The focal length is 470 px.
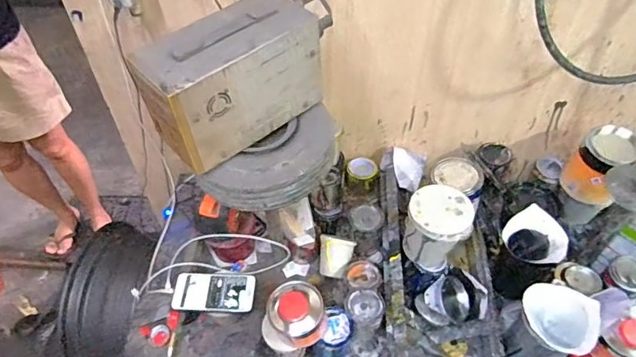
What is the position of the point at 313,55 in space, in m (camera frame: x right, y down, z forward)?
(-0.008, -0.185, 0.715)

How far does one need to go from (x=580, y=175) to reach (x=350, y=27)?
571 millimetres

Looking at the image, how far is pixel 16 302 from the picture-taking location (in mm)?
1630

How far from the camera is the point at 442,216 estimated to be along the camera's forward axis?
84.4cm

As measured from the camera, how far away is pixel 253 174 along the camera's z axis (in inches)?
28.35

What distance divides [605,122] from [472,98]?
29.7cm

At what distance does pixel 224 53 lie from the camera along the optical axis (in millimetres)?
618

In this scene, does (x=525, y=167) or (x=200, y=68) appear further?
(x=525, y=167)

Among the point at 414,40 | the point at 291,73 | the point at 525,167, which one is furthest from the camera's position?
the point at 525,167

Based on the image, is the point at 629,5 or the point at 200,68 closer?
the point at 200,68

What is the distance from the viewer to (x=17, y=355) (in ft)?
4.875

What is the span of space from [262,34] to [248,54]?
1.69 inches

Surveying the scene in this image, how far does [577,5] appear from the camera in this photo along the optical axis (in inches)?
34.49

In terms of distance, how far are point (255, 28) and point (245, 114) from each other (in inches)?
4.79

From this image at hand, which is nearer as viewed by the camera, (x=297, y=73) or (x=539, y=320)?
(x=297, y=73)

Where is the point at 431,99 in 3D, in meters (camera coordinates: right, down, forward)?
(0.245, -0.172, 1.038)

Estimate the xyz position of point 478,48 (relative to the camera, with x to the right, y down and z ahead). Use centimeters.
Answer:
(31.3, -25.4, 94.2)

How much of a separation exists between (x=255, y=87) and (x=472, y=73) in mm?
514

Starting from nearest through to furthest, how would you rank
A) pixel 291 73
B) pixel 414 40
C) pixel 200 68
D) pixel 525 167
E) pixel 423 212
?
pixel 200 68 → pixel 291 73 → pixel 423 212 → pixel 414 40 → pixel 525 167

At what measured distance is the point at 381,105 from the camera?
106.3 centimetres

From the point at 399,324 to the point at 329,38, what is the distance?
0.570 m

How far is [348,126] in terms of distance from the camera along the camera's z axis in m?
1.111

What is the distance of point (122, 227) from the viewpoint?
4.461ft
